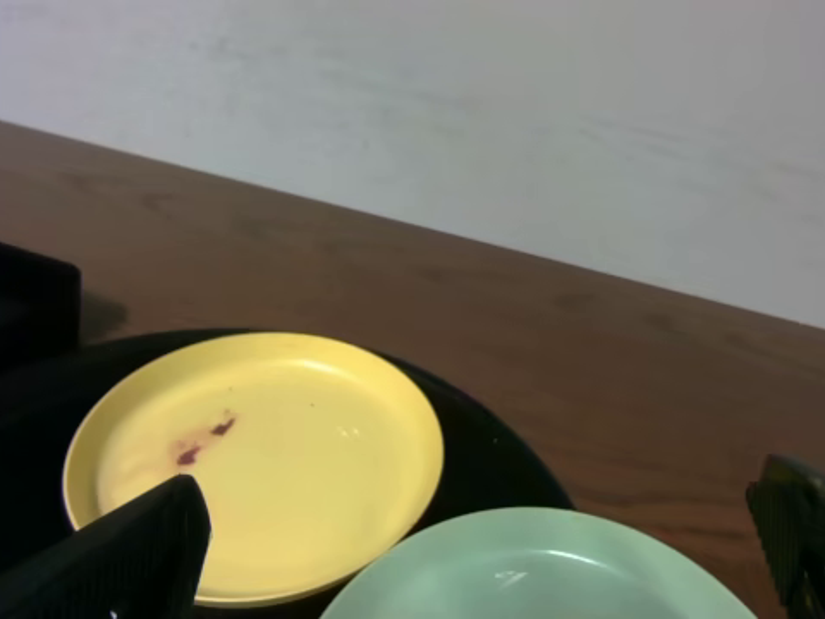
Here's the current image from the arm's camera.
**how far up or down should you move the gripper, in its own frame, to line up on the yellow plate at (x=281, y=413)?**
down by 0.128 meters

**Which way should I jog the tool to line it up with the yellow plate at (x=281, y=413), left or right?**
left

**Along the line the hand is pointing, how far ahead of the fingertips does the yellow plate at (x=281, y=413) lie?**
0.209 meters

